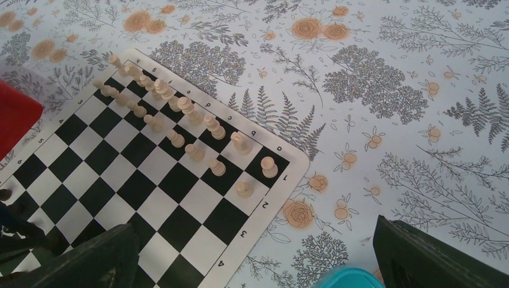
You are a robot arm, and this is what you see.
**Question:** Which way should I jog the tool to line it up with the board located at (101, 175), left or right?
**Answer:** Left.

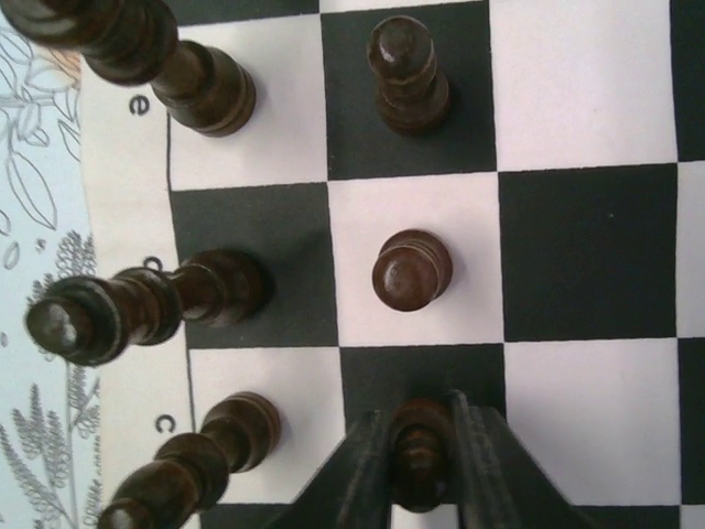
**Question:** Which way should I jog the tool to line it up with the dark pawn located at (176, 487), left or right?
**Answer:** Left.

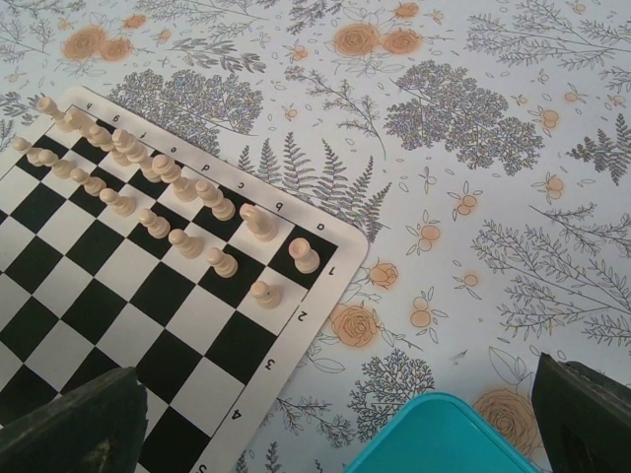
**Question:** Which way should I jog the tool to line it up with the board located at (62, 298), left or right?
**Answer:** Left.

